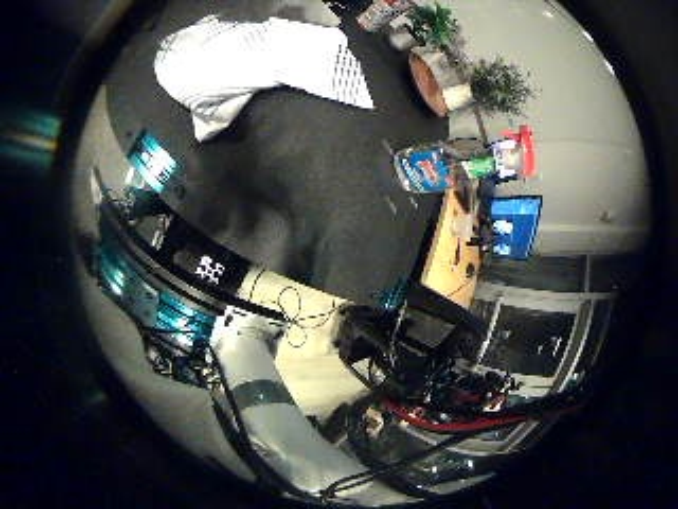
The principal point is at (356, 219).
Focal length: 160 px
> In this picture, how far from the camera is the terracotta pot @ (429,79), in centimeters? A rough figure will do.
About 44 centimeters.
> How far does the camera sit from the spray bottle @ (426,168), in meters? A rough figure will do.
About 0.29 meters.
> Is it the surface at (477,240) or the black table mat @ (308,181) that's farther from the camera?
The surface at (477,240).
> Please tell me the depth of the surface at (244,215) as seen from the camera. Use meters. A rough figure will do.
About 0.17 meters.
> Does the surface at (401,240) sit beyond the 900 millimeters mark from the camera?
No.
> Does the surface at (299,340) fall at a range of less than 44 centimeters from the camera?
No.
